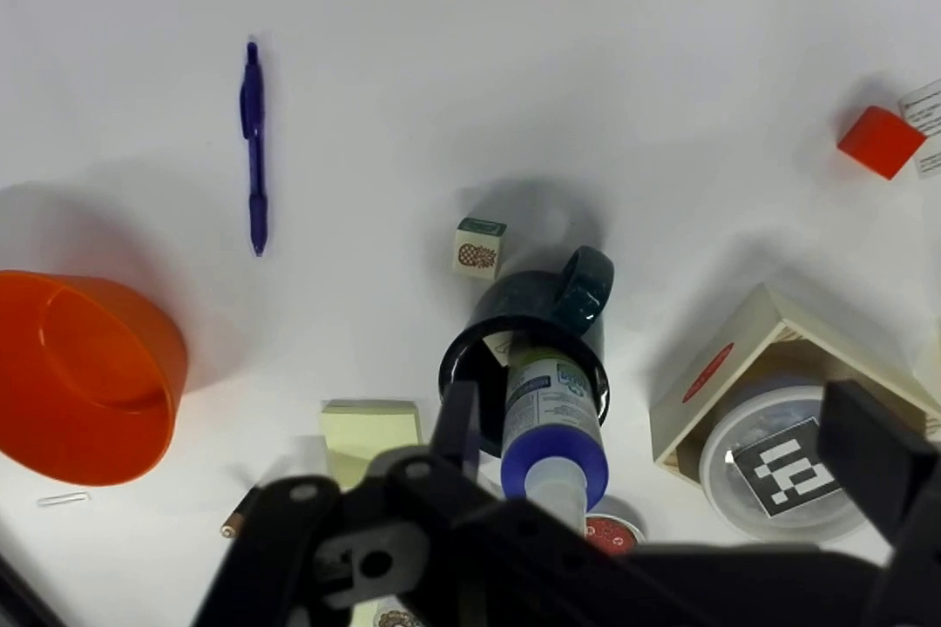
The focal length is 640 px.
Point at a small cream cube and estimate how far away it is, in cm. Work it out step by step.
Pixel: (477, 232)
Opposite edges: (472, 276), (482, 220)
Apparent size = √((482 − 472)² + (276 − 220)²) = 57 px
Actual size ≈ 3.7 cm
Distance from the camera = focal length × actual size ÷ apparent size = 640 × 3.7 ÷ 57 = 41.5 cm
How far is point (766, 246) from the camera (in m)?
0.423
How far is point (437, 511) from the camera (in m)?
0.102
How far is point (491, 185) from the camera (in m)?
0.427
